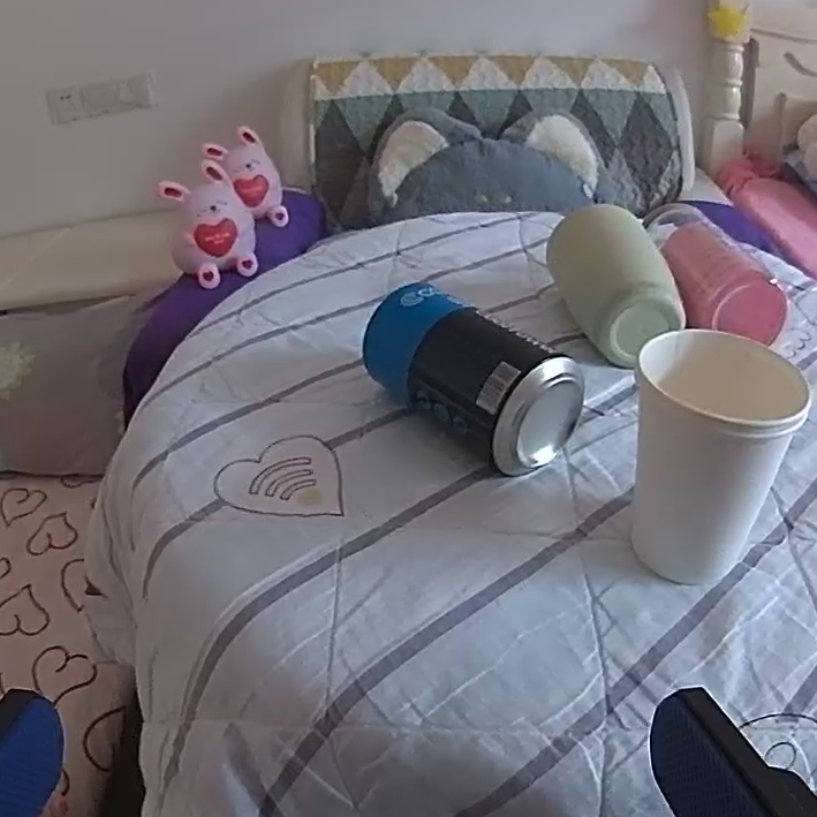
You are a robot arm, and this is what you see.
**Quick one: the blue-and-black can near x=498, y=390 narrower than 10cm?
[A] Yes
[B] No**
A

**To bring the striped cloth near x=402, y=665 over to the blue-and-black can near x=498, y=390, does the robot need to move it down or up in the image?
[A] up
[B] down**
A

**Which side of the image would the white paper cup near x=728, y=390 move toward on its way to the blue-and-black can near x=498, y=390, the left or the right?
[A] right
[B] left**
B

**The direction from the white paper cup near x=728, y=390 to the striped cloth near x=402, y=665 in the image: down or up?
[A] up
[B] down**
B

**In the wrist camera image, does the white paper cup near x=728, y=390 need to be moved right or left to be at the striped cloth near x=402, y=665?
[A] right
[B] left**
B

